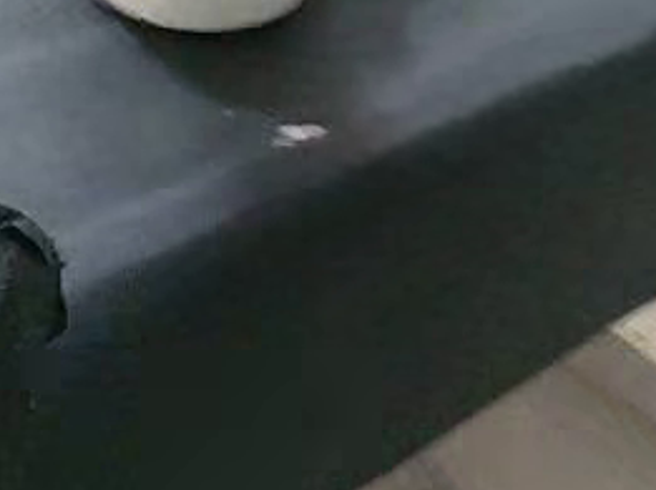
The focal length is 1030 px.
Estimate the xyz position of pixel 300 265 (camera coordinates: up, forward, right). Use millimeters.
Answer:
(-4, 201, -6)

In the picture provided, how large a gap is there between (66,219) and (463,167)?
84 millimetres

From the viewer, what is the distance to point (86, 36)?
231mm

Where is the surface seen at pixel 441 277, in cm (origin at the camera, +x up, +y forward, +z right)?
(-0.7, 23.7, 2.6)

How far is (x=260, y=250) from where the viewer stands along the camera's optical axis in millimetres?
195

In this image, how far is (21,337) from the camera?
9.1cm

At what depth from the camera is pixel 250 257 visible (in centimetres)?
19.4

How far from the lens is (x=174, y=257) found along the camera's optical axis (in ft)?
0.620

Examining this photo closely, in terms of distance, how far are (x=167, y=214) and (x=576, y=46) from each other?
0.366 feet

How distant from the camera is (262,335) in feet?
0.670

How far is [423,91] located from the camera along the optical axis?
226 millimetres

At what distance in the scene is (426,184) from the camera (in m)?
0.215

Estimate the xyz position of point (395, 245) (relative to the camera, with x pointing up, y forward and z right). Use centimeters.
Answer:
(0.0, 21.7, 1.4)

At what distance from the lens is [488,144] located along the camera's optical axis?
223 mm

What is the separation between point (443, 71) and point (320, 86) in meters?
0.029
